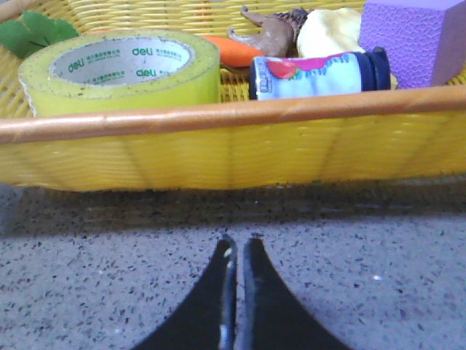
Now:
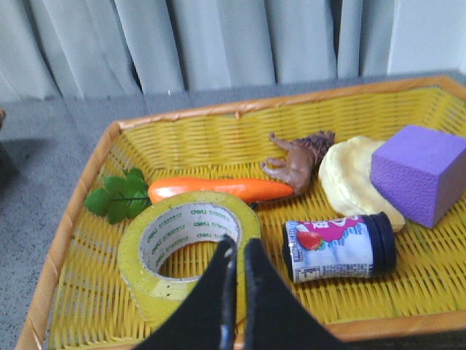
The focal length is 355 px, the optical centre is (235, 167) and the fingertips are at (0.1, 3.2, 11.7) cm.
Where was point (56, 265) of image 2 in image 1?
out of view
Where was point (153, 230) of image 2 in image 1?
[79, 61]
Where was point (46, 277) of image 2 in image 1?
out of view
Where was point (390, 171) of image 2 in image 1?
[384, 22]
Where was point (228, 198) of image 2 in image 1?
[182, 35]
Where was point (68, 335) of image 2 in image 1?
out of view
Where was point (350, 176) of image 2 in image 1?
[335, 36]
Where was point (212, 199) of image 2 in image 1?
[161, 35]
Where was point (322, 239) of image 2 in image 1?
[298, 68]
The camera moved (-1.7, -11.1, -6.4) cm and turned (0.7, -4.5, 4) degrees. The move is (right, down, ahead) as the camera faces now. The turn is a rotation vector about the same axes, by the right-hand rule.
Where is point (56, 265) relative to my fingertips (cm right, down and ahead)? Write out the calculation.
In image 1: out of view, so can't triangulate
Depth ≈ 26.6 cm
Right of the camera ≈ -13.3 cm
Down from the camera ≈ 7.2 cm
From the fingertips = (right, down, depth) - fingertips = (-13.3, 7.2, 26.6) - (0.1, 3.2, 11.7) = (-13.4, 4.0, 14.9) cm
Would closing now pinch that exact spot? no
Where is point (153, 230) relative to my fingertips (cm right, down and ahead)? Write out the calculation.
In image 1: (79, 61)
Lens distortion: small
With the camera's turn undone = (79, 61) rotated by (-0.7, 4.5, -4) degrees = (105, 79)
Disparity in y = 79 - 230 = -151 px
Pixels from centre = 79 - 167 = -88 px
Depth = (focal length × move down - pixels from centre × move ahead) / disparity = (355 × (-11.1) - (-88) × (-6.4)) / (-151) = (-3940.5 - 563.2) / (-151) = -4503.7 / (-151) = 29.8 cm
Right of the camera = (x - centre x) × depth / focal length = (153 - 235) × 29.8 / 355 = -6.9 cm
Down from the camera = (y - centre y) × depth / focal length = (230 - 167) × 29.8 / 355 = 5.3 cm
From the fingertips = (right, down, depth) - fingertips = (-6.9, 5.3, 29.8) - (0.1, 3.2, 11.7) = (-7.0, 2.1, 18.1) cm
Would closing now pinch that exact spot? no
